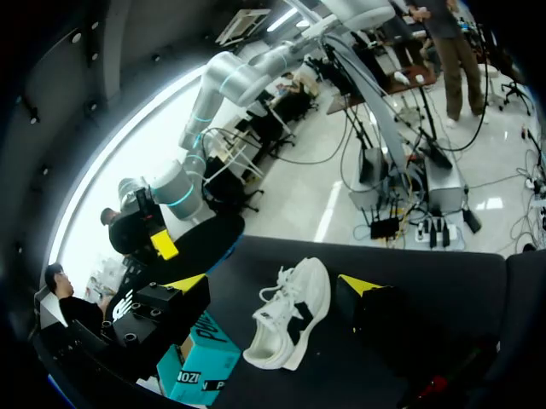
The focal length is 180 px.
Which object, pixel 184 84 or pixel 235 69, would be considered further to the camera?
pixel 184 84

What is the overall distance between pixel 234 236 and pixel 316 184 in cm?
190.8

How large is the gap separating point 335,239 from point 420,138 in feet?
3.28

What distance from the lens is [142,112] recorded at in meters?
2.09

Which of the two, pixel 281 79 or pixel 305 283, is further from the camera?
pixel 281 79

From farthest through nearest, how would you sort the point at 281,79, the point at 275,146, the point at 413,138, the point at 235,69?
1. the point at 281,79
2. the point at 275,146
3. the point at 413,138
4. the point at 235,69

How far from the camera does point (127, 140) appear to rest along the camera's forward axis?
2250mm

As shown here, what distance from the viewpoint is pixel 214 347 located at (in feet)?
1.18

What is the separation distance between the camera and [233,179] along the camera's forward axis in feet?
8.03

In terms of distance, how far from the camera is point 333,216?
61.33 inches

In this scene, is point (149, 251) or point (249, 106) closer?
point (149, 251)

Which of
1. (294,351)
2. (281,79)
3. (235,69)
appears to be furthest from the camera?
(281,79)

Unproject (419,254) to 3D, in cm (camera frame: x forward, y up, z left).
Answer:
(27.0, -9.3, -29.8)

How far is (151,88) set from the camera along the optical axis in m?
2.13

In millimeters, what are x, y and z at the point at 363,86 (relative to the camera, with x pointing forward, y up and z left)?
(578, 535, -390)

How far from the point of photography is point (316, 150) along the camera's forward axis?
2539 mm

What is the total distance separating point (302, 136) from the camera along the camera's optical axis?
10.464 ft

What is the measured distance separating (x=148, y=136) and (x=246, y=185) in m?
2.21

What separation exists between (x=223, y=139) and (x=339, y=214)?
2729 millimetres

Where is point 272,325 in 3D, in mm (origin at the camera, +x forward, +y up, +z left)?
(288, -218, 1)

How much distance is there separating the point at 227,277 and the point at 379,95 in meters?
1.07

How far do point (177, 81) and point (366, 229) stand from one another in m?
3.75

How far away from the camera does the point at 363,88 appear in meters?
0.59
